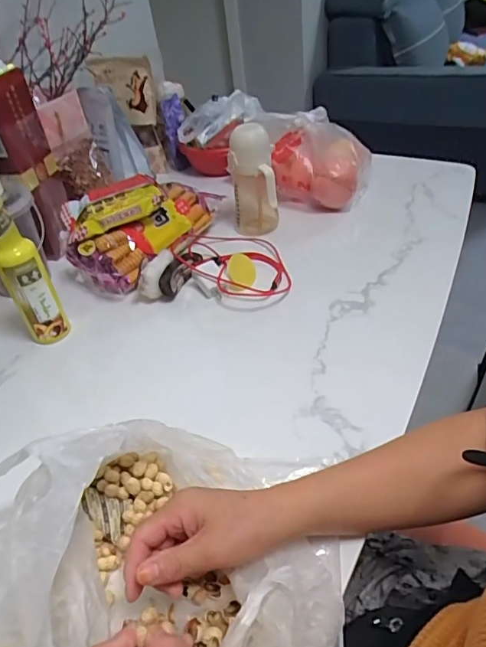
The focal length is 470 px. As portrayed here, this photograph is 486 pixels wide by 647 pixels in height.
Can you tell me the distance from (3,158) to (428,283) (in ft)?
2.131

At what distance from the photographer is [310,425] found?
49.3cm

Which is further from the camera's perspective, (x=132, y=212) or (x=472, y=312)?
(x=472, y=312)

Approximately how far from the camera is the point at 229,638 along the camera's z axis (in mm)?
303

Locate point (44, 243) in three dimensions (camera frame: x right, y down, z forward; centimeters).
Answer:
(-33.1, -13.3, 78.0)

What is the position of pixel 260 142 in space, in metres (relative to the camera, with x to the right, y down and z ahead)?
(0.028, -0.284, 0.733)

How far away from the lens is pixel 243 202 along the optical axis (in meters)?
0.813

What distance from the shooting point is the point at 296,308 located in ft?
2.085

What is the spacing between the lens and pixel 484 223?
1.991 m

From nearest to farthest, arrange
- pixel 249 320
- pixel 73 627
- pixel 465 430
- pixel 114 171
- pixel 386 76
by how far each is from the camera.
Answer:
pixel 73 627 < pixel 465 430 < pixel 249 320 < pixel 114 171 < pixel 386 76

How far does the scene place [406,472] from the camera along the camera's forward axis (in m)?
0.379

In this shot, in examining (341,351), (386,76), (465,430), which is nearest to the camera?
(465,430)

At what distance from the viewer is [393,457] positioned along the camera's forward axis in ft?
1.282

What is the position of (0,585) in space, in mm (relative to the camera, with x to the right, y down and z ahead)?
(-165, 178, 319)

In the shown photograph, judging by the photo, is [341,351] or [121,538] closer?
[121,538]

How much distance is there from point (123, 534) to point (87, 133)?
0.765 m

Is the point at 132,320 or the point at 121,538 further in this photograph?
the point at 132,320

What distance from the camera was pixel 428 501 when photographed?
1.229 feet

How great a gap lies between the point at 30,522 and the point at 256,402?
13.21 inches

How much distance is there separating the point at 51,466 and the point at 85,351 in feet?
0.958

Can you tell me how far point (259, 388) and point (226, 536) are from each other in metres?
0.292

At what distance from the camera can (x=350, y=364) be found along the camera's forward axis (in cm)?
55.0

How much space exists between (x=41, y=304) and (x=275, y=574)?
0.444m
